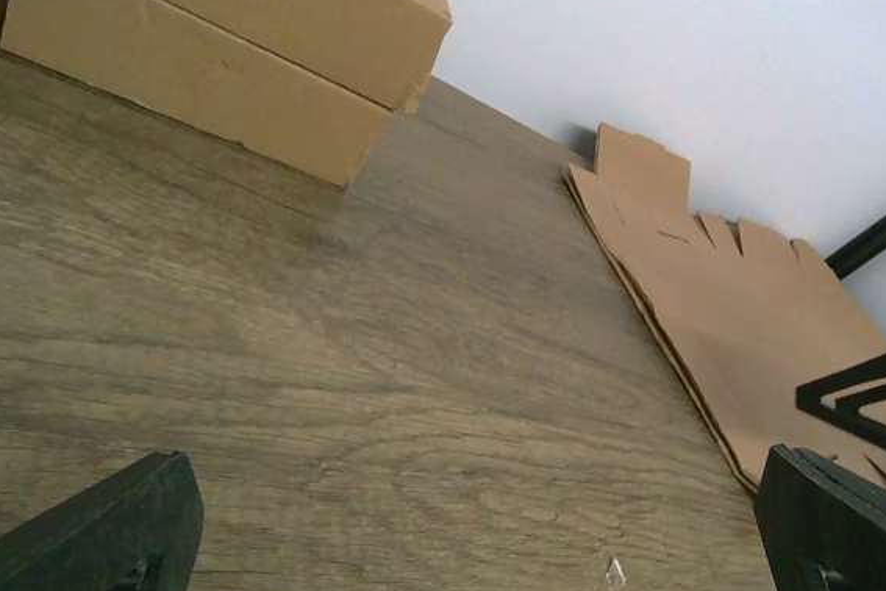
end effector to the box at (x=78, y=22) axial: 23.5 centimetres.
Vertical direction from the tool axis to the box at (x=78, y=22) in wrist view: Up.
